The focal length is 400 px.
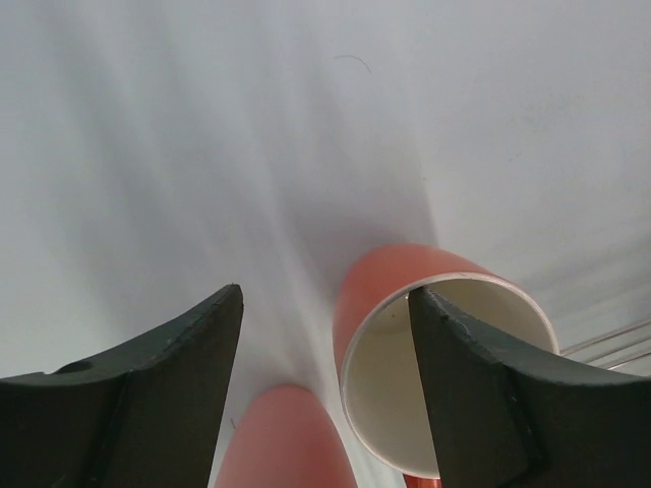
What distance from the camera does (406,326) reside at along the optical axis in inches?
9.75

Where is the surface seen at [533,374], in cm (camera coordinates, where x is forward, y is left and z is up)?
(6.3, -3.3, -2.0)

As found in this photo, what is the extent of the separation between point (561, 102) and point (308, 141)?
14.6 centimetres

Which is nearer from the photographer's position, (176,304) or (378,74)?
(378,74)

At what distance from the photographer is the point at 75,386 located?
0.055 meters

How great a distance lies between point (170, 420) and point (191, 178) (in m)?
0.152

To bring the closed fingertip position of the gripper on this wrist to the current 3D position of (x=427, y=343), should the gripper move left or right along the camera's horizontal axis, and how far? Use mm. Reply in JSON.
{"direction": "right", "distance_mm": 32}

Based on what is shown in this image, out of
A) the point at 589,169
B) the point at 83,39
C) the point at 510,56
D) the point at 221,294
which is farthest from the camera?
the point at 589,169

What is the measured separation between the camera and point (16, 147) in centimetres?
19.9

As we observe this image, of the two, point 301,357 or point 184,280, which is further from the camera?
point 301,357

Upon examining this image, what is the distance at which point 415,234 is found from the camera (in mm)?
235

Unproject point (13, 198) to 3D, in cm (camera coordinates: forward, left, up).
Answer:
(20.5, 16.4, 2.5)

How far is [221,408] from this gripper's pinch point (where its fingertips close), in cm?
5.2

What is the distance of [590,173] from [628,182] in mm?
27

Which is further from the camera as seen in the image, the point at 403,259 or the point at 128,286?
the point at 128,286

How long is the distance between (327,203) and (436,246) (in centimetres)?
7.1

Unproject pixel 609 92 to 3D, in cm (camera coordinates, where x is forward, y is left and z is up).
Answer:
(22.5, -16.1, 8.9)

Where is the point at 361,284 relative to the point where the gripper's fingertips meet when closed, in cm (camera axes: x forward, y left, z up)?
(4.4, -1.8, 0.0)

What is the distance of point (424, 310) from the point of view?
4.89 inches

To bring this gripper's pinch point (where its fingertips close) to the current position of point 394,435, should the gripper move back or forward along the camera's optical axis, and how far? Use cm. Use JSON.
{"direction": "forward", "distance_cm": 2.1}

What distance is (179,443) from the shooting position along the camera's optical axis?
89mm

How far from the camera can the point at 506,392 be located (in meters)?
0.067

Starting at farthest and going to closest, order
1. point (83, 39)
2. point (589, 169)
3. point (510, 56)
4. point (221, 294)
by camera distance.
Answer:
1. point (589, 169)
2. point (510, 56)
3. point (83, 39)
4. point (221, 294)

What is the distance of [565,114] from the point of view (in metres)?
0.226

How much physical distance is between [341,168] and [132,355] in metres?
0.159

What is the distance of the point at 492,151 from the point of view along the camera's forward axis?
8.93 inches

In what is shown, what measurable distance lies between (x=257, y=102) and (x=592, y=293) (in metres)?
0.242
